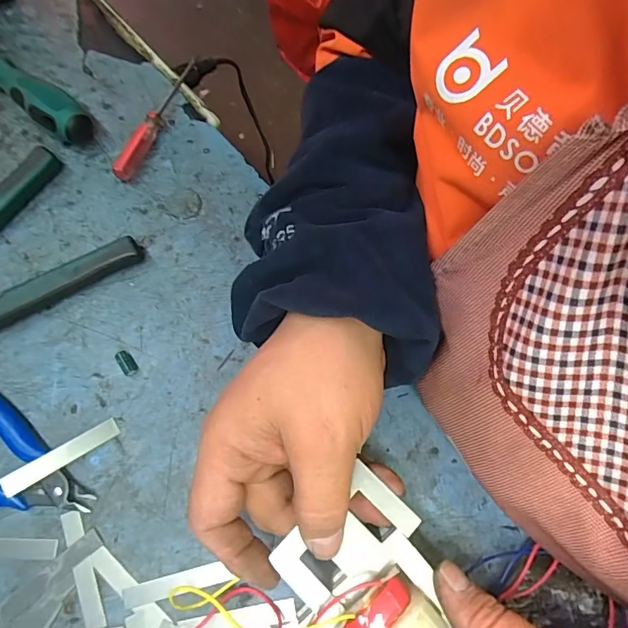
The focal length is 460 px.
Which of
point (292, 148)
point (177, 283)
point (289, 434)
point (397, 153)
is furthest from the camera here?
point (292, 148)

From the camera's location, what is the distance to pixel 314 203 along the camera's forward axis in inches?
9.46

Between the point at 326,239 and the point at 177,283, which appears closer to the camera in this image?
the point at 326,239

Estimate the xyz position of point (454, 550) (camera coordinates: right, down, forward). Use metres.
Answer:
(0.083, 0.140, 0.274)

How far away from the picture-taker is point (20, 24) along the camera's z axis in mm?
390

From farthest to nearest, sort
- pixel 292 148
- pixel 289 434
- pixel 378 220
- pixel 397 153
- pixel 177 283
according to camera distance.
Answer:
pixel 292 148, pixel 177 283, pixel 397 153, pixel 378 220, pixel 289 434

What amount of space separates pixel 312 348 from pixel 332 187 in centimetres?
8.9

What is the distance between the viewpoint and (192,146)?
35.5 cm

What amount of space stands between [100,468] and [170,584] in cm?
8.0

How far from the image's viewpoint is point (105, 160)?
351mm

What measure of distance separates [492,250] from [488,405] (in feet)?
0.225

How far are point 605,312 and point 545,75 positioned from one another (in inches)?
3.41

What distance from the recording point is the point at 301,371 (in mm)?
208

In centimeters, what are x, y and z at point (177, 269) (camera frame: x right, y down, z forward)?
(-9.6, -3.1, 32.6)

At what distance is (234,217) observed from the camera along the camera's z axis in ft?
1.109

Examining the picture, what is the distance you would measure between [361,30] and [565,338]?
0.227 meters

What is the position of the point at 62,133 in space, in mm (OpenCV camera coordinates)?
(-178, -128, 332)

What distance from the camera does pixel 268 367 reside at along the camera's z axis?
214mm

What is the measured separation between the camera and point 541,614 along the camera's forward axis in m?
0.253

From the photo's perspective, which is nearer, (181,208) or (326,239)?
(326,239)

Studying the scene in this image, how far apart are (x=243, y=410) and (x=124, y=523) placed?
0.133m

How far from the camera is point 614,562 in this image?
19.6 centimetres
